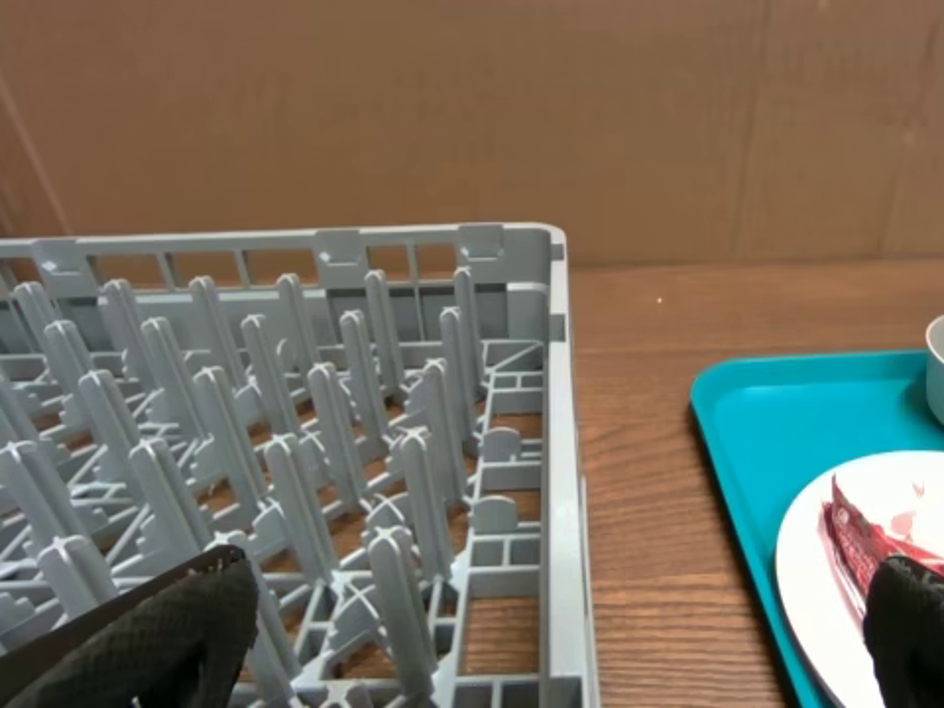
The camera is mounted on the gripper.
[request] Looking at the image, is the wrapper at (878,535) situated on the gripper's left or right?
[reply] Right.
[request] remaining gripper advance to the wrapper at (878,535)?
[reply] 14.7 centimeters.
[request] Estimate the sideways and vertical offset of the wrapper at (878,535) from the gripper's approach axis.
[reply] 13.9 centimeters to the right / 12.2 centimeters down.
